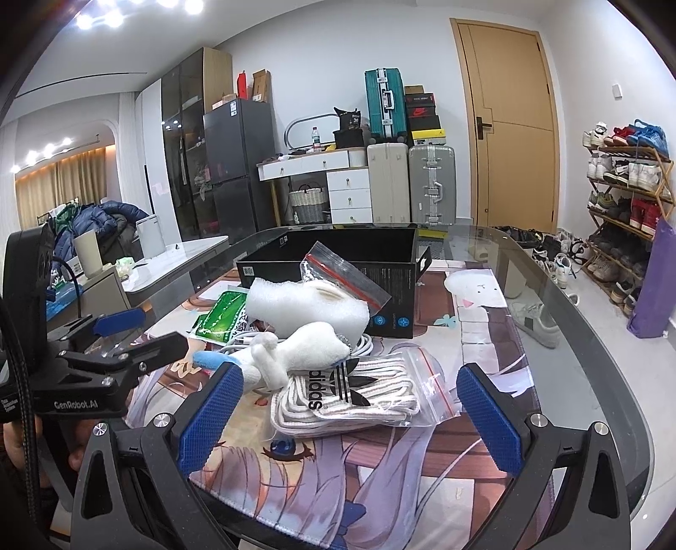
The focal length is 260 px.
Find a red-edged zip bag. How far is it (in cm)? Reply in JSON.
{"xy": [342, 275], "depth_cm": 22.7}
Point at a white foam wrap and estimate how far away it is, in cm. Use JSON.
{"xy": [304, 305], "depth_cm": 19.9}
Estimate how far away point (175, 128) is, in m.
2.226
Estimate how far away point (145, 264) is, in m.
1.090
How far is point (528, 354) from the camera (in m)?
0.207
